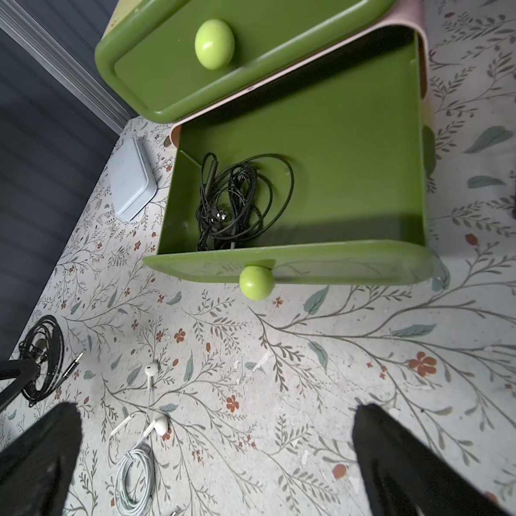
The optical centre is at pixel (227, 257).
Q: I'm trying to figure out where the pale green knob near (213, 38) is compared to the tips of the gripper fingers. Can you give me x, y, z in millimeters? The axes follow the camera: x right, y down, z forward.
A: (-4, -166, 72)
